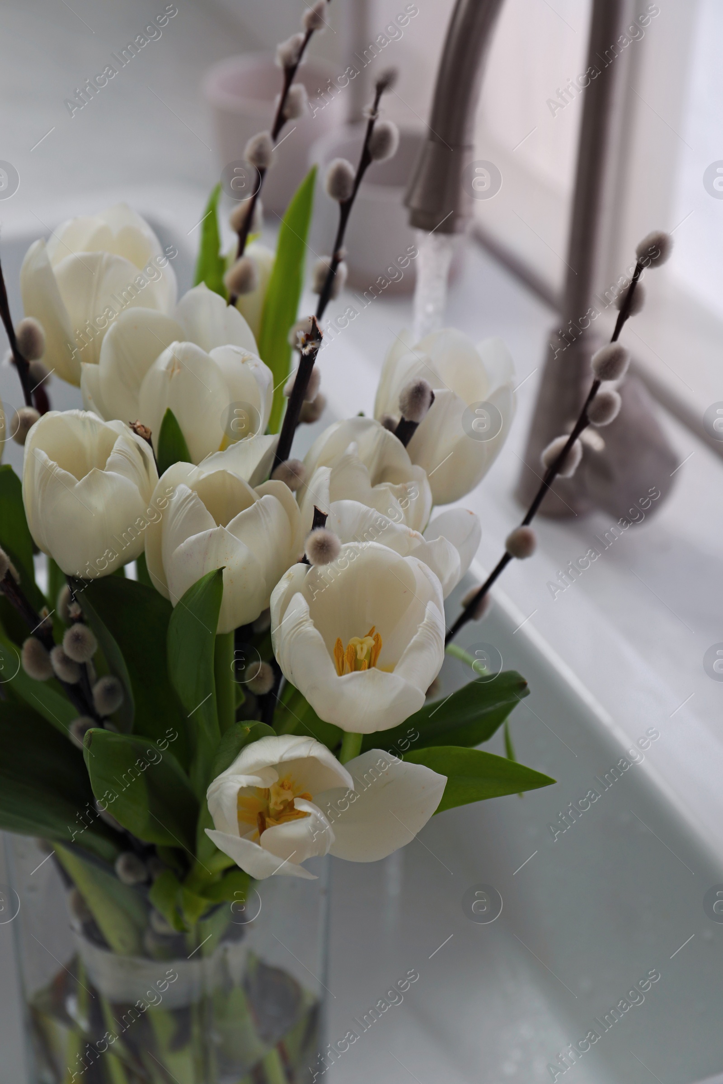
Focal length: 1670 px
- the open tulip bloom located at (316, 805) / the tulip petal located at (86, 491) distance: 12.4 cm
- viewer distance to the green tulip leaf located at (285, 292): 67.0 cm
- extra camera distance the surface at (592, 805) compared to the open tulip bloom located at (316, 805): 28.6 cm
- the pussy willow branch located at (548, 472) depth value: 58.1 cm
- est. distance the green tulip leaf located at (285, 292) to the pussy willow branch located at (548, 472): 15.1 cm
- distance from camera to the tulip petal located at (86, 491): 51.5 cm
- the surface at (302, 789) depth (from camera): 54.8 cm
